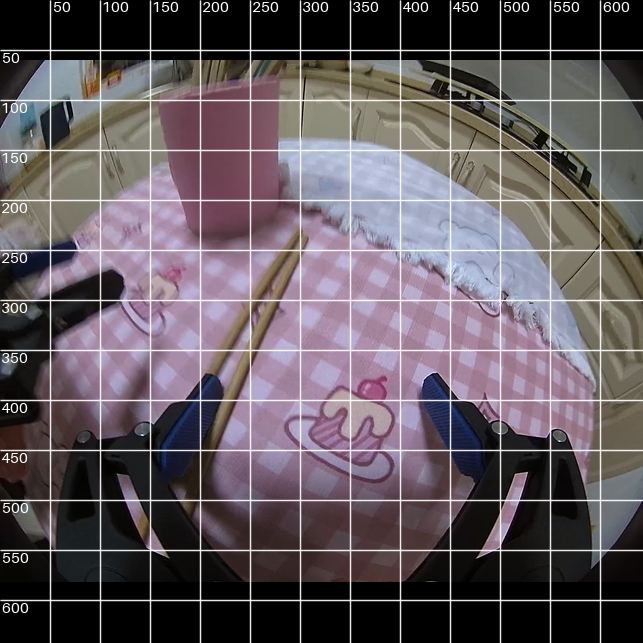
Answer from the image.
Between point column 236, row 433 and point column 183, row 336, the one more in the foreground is point column 236, row 433.
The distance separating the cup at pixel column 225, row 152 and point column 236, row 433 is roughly 6.0 inches.
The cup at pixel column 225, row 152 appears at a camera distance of 4.6 inches.
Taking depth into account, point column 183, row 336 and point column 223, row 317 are 1.0 inches apart.
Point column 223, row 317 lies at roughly 5.3 inches from the camera.
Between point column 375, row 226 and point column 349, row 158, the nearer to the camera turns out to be point column 375, row 226.
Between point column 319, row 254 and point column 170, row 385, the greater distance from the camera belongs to point column 319, row 254.
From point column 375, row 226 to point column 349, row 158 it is 5.5 inches.
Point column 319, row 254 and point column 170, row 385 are 4.9 inches apart.
